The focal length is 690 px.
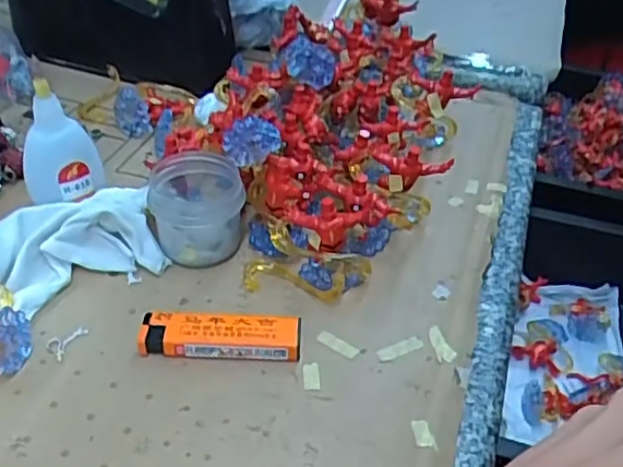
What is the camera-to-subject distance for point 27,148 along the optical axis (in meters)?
0.405

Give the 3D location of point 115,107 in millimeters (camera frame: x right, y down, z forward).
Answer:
(-149, -96, 518)

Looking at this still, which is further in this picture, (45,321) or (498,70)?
(498,70)

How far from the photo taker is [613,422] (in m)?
0.221

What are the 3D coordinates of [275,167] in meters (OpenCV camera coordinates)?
(-0.021, -0.039, 0.406)

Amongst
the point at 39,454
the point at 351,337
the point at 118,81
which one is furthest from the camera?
the point at 118,81

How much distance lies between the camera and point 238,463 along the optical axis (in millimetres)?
300

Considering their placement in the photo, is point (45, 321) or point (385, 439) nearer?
point (385, 439)

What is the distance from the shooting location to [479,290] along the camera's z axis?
39.6 cm

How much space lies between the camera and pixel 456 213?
0.445 meters

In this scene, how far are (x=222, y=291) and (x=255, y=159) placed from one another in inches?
3.06

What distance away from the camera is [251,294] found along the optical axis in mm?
382

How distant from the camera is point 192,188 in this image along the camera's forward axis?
0.436 metres

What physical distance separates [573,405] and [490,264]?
0.900 feet

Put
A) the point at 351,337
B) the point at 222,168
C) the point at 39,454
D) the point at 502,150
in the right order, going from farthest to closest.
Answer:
1. the point at 502,150
2. the point at 222,168
3. the point at 351,337
4. the point at 39,454

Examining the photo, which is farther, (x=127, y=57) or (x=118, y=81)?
(x=127, y=57)

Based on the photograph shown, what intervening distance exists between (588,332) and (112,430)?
539 millimetres

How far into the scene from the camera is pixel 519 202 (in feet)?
1.564

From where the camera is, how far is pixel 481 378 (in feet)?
1.164

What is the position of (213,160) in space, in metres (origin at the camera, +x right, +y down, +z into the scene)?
(-0.058, -0.043, 0.405)

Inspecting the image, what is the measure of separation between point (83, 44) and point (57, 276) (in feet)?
1.146

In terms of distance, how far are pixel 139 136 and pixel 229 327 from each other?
218 millimetres

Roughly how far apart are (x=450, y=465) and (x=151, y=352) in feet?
0.503
